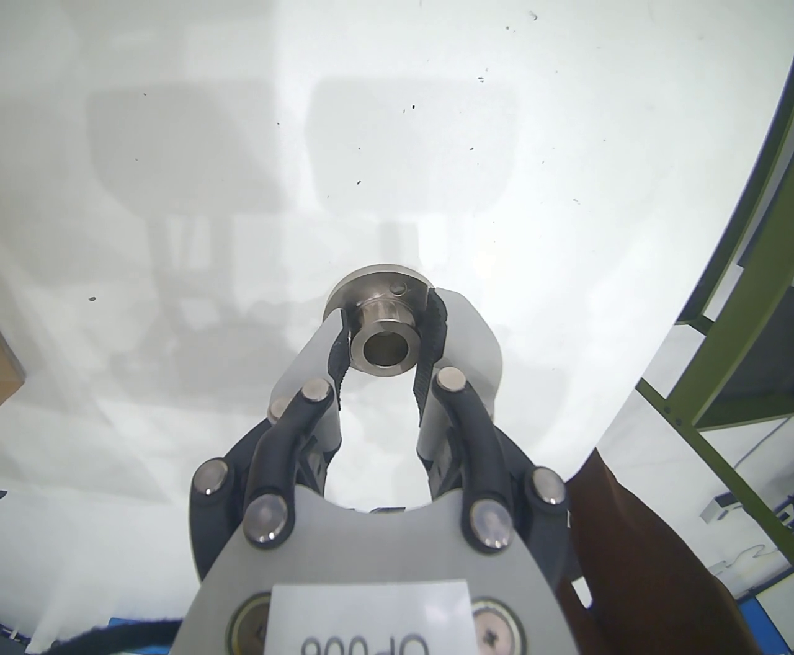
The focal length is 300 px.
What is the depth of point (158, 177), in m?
0.11
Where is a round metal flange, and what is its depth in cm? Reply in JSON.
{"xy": [381, 301], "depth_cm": 12.3}
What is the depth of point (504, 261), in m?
0.12
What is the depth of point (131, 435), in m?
0.18
